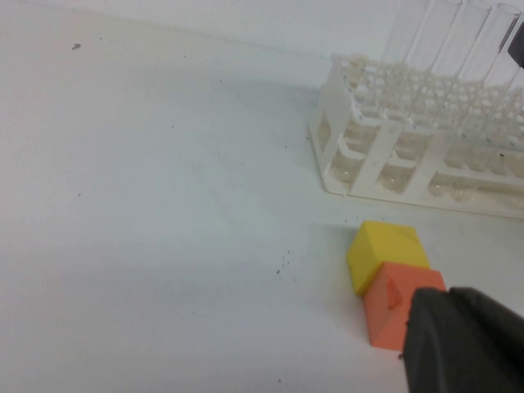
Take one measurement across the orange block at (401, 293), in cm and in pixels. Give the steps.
True size ≈ 5.2 cm
Edge pixels: (369, 338), (420, 268)
Apparent size = √((420 − 369)² + (338 − 268)²) = 87 px
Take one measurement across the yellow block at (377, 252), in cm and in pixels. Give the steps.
True size ≈ 4.9 cm
Edge pixels: (348, 264), (417, 236)
Apparent size = √((417 − 348)² + (264 − 236)²) = 74 px
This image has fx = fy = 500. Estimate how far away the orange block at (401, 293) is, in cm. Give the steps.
Depth = focal length × true size ÷ apparent size = 500 × 5.2 ÷ 87 = 29.9 cm
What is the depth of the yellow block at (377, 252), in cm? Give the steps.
Depth = focal length × true size ÷ apparent size = 500 × 4.9 ÷ 74 = 33.1 cm
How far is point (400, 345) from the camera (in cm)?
29.8
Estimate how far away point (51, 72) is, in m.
0.469
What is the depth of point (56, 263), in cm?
29.4
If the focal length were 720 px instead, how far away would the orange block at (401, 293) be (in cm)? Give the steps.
Depth = focal length × true size ÷ apparent size = 720 × 5.2 ÷ 87 = 43.0 cm
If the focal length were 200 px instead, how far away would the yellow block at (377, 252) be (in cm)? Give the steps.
Depth = focal length × true size ÷ apparent size = 200 × 4.9 ÷ 74 = 13.2 cm
